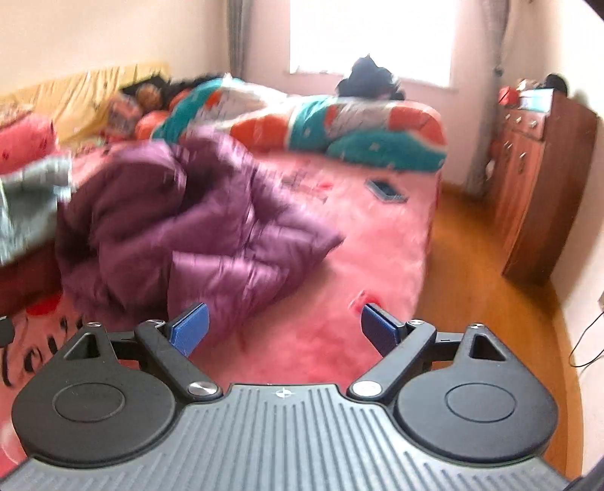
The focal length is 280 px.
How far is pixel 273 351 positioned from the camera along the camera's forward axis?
0.776ft

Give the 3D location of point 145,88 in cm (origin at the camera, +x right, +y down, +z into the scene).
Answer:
(-91.8, -98.7, 127.3)

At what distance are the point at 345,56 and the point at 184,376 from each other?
2.381 meters

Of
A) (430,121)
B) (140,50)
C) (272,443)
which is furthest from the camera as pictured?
(140,50)

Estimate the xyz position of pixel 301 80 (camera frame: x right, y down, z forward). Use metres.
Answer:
(0.012, -1.439, 2.012)

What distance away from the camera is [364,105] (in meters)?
0.769

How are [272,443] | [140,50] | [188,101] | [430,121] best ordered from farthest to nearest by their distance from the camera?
[140,50]
[188,101]
[430,121]
[272,443]

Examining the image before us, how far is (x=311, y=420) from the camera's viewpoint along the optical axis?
4.9 cm

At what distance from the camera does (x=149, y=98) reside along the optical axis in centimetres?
127.9

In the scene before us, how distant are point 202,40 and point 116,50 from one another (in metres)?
0.850

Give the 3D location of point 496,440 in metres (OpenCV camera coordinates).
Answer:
(0.038, 0.036, 0.035)

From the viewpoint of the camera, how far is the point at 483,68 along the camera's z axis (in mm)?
1345

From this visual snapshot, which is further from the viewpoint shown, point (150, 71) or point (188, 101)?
point (150, 71)

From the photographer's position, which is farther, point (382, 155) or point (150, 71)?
point (150, 71)

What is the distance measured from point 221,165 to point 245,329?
17.3 cm

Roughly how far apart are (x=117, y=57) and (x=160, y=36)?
0.419 meters

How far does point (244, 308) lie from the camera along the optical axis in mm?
237

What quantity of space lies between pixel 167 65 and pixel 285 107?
155.8cm

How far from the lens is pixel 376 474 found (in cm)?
3.5

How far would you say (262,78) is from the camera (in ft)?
6.978

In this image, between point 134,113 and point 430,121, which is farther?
point 134,113

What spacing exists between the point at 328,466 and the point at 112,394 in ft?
0.161

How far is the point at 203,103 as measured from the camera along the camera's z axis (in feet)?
3.153
